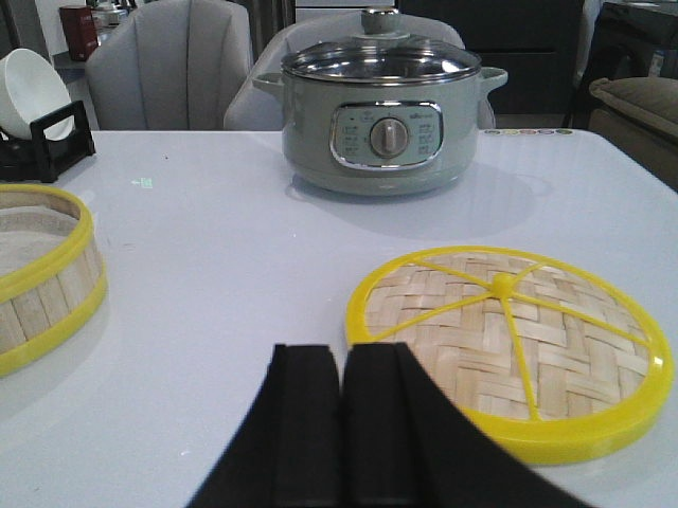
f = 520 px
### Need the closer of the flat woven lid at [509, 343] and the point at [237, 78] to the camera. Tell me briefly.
The flat woven lid at [509, 343], I think.

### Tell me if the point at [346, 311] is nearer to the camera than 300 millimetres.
no

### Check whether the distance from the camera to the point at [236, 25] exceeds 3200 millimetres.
no

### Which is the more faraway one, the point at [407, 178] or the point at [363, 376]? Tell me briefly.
That's the point at [407, 178].

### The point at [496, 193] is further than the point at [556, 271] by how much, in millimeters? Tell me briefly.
Depth difference is 202 millimetres.

